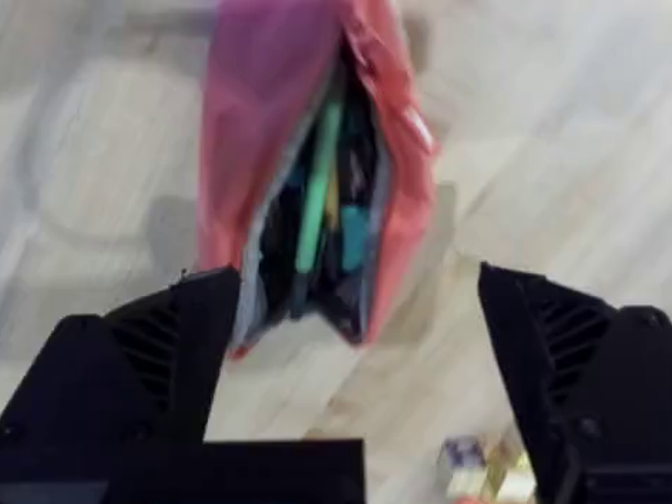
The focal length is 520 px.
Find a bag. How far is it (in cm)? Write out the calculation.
Pixel: (316, 180)
Opposite edges: (200, 177), (430, 177)
Span in the image = 430 − 200 = 230 px
True span ≈ 11.4 cm
Distance from the camera = focal length × true span / span in the image = 520 × 11.4 / 230 = 25.8 cm
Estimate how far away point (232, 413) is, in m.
0.39
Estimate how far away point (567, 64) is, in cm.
30.8
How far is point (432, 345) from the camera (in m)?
0.39
